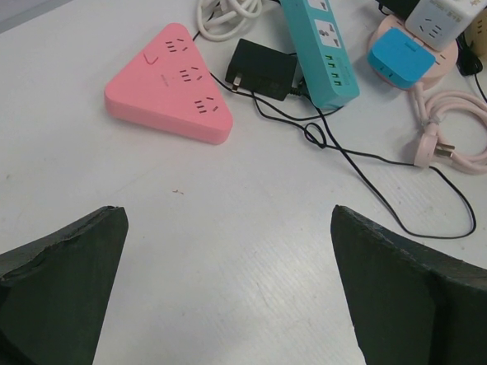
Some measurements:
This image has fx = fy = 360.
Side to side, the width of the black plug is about 0.071 meters.
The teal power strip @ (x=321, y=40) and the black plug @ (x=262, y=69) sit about 0.073 meters from each other.
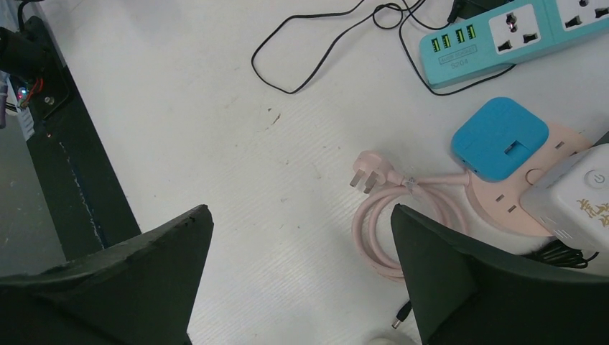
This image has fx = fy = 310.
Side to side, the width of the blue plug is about 0.067 meters.
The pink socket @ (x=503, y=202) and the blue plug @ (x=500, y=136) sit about 0.057 meters from each other.
